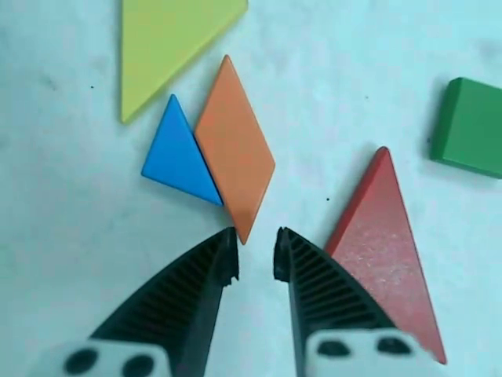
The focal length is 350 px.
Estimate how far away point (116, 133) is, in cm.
14.0
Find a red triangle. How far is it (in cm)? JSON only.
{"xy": [372, 243], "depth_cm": 13.9}
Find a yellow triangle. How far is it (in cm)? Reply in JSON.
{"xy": [166, 33], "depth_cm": 13.2}
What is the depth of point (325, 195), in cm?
14.4
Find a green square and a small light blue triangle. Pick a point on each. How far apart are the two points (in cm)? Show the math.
Green square: at (467, 133), depth ≈ 13.8 cm
Small light blue triangle: at (175, 162), depth ≈ 13.5 cm
Difference across the image ≈ 11.4 cm
Depth difference = 13.8 - 13.5 = 0.3 cm
Straight-line distance = sqrt(difference across the image^2 + depth difference^2) = sqrt(11.4^2 + 0.3^2) = 11.4 cm
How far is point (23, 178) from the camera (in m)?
0.139
